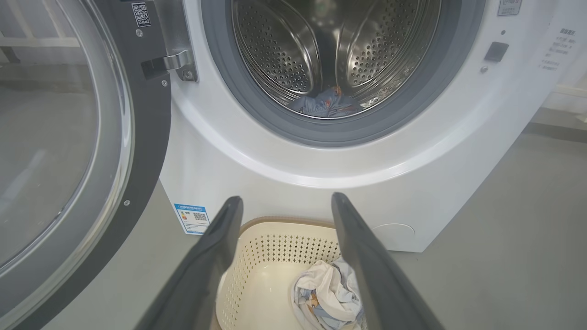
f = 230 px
So how far away from us is the grey seal located at 321,132 in this picture?
Options: 19.6 centimeters | 35.4 centimeters
=> 35.4 centimeters
Kindly provide the distance between the point at 118,270 and the grey seal located at 321,132.
Options: 89.9 centimeters | 52.4 centimeters
=> 52.4 centimeters
Estimate the distance between the camera and the point at 92,253.
Options: 22.1 centimeters | 15.7 centimeters | 7.9 centimeters | 11.2 centimeters
=> 22.1 centimeters
Compared with the point at 433,249, is the point at 133,175 farther from the camera?
Options: No | Yes
=> No
How far off is the point at 510,277 from whoever took this picture?
Options: 13.1 centimeters | 50.4 centimeters | 25.7 centimeters
=> 50.4 centimeters
which one is more distant the point at 118,270 or the point at 532,242
Options: the point at 532,242 | the point at 118,270
=> the point at 532,242
What distance separates the point at 92,253 from the point at 500,282?
Options: 21.3 centimeters | 142.4 centimeters | 75.6 centimeters | 40.1 centimeters
=> 75.6 centimeters
Taking depth into account, what's the distance between the point at 510,277 and the point at 532,242?
Options: 2.4 centimeters | 8.6 centimeters | 16.5 centimeters | 4.5 centimeters
=> 16.5 centimeters
